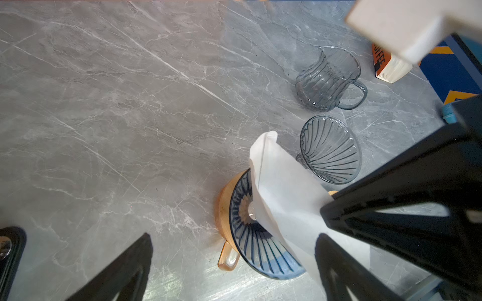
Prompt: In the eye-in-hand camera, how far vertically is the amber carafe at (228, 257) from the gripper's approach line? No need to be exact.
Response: Down: 119 millimeters.

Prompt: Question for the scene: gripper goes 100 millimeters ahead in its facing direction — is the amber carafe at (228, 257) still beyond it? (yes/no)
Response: No.

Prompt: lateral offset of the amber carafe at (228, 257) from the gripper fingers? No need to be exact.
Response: Left: 7 millimeters.

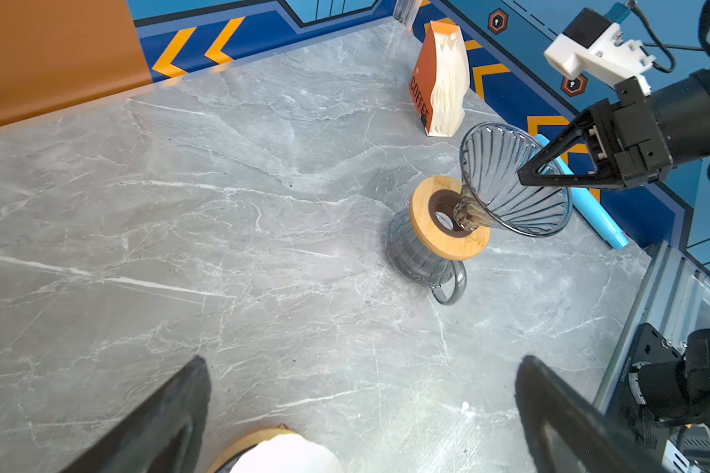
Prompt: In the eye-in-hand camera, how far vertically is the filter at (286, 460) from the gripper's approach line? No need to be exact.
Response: Down: 112 millimeters.

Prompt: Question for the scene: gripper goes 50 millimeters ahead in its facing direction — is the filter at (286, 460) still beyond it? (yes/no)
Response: No.

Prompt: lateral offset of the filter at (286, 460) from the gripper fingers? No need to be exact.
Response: Left: 42 millimeters.

